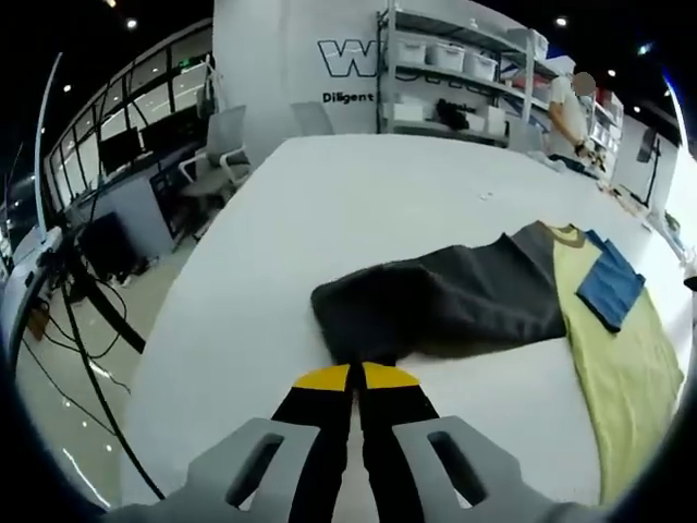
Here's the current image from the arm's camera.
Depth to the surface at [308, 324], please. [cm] 17.5 centimeters.
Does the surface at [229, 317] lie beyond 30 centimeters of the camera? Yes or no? No.
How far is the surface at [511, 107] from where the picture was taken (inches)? 76.5 inches.
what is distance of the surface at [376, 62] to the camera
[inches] 68.5 inches.
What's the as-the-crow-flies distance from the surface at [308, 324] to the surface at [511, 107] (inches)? 133.0 inches.
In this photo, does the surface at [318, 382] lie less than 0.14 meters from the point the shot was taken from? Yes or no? Yes.
